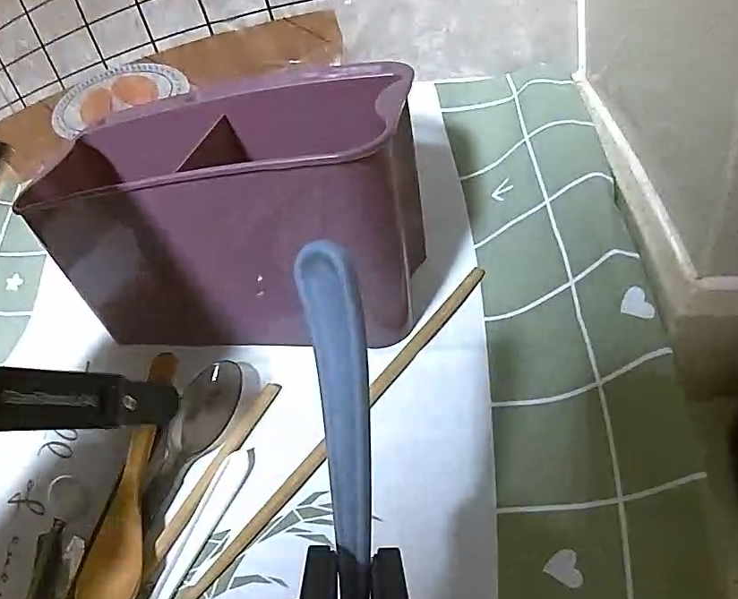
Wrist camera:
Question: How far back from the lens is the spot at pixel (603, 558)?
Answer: 7 in.

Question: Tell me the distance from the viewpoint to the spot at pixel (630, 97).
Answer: 10 in.

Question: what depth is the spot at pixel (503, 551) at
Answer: 7 in.

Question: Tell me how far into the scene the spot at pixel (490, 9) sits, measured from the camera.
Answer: 12 in.

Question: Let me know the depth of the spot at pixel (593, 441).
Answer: 8 in.

